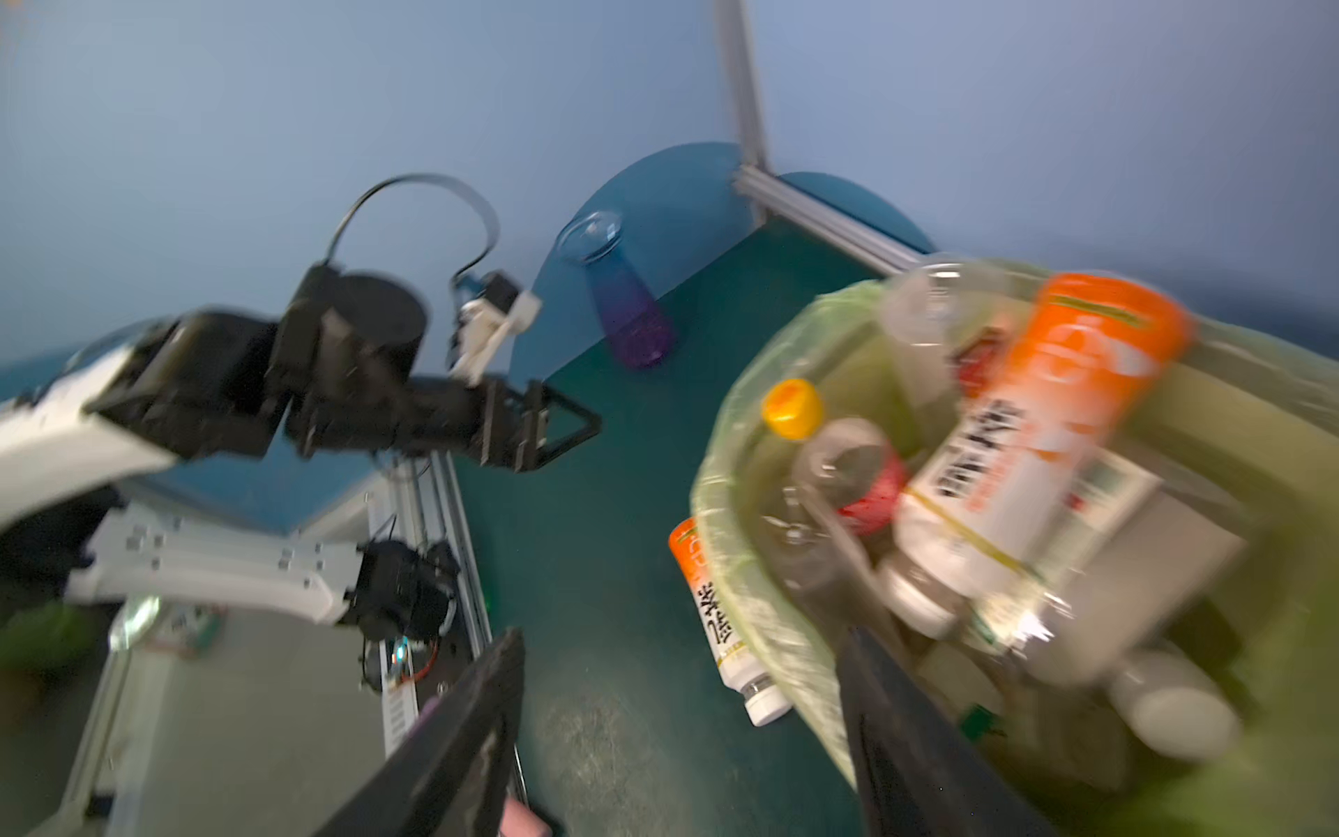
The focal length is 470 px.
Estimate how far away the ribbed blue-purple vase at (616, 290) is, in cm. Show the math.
Real span ~ 23.0 cm
Opposite edges: (581, 217), (652, 365)
Span in the image = sqrt((652 - 581)**2 + (365 - 217)**2) = 164 px
Distance from the camera = focal length * real span / span in the image = 470 * 23.0 / 164 = 65.9 cm
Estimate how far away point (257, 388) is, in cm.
29.2
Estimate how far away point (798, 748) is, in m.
0.422
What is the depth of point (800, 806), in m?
0.399
